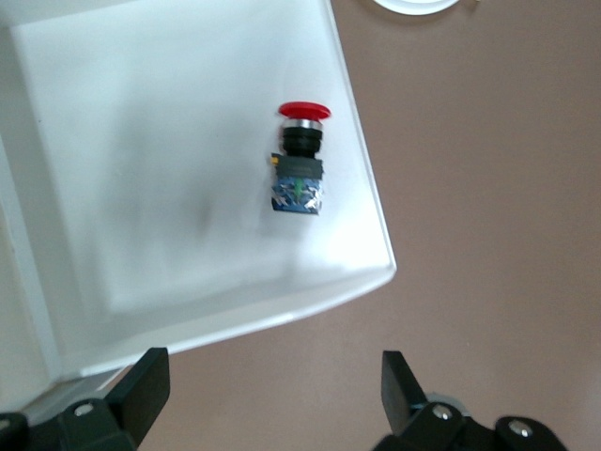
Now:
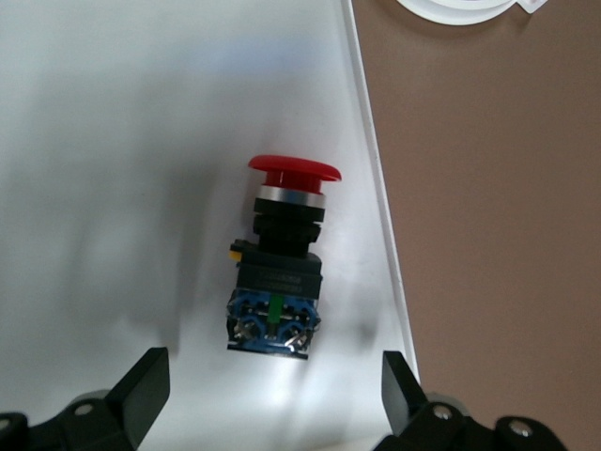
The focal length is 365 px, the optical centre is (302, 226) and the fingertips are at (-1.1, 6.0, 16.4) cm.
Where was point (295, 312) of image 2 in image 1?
[309, 188]
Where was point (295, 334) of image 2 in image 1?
[310, 201]
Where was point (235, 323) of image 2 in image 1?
[276, 196]
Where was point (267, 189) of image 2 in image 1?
[289, 121]
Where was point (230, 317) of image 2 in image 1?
[273, 193]
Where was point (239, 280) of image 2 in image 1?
[277, 173]
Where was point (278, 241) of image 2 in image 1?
[297, 149]
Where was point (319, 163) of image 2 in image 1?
[318, 104]
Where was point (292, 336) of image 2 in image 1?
[309, 202]
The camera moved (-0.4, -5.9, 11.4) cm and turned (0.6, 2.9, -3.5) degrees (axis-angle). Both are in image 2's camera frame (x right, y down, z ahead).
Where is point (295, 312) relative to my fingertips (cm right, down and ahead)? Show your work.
Same point in image 1: (309, 188)
Lens distortion: small
Without the rotation = (309, 188) rotated by (-0.6, -2.9, 3.5) degrees = (293, 192)
Disparity in y = 192 - 312 = -120 px
Pixels from centre = 192 - 226 = -34 px
Depth = (focal length * move down - pixels from centre * move ahead) / disparity = (365 * (-5.9) - (-34) * 11.4) / (-120) = (-2153.5 - (-387.6)) / (-120) = -1765.9 / (-120) = 14.7 cm
Right of the camera = (x - centre x) * depth / focal length = (295 - 302) * 14.7 / 365 = -0.3 cm
Down from the camera = (y - centre y) * depth / focal length = (312 - 226) * 14.7 / 365 = 3.5 cm
From the fingertips = (right, down, depth) - fingertips = (-0.3, 3.5, 14.7) - (-1.1, 6.0, 16.4) = (0.8, -2.5, -1.7) cm
Between the fingers? no
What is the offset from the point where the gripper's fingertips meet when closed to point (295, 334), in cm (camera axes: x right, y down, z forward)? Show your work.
Same point in image 1: (310, 201)
Lens distortion: small
Without the rotation = (310, 201) rotated by (-0.6, -2.9, 3.5) degrees = (293, 205)
Disparity in y = 205 - 334 = -129 px
Pixels from centre = 205 - 226 = -21 px
Depth = (focal length * move down - pixels from centre * move ahead) / disparity = (365 * (-5.9) - (-21) * 11.4) / (-129) = (-2153.5 - (-239.4)) / (-129) = -1914.1 / (-129) = 14.8 cm
Right of the camera = (x - centre x) * depth / focal length = (295 - 302) * 14.8 / 365 = -0.3 cm
Down from the camera = (y - centre y) * depth / focal length = (334 - 226) * 14.8 / 365 = 4.4 cm
From the fingertips = (right, down, depth) - fingertips = (-0.3, 4.4, 14.8) - (-1.1, 6.0, 16.4) = (0.8, -1.6, -1.6) cm
Between the fingers? maybe
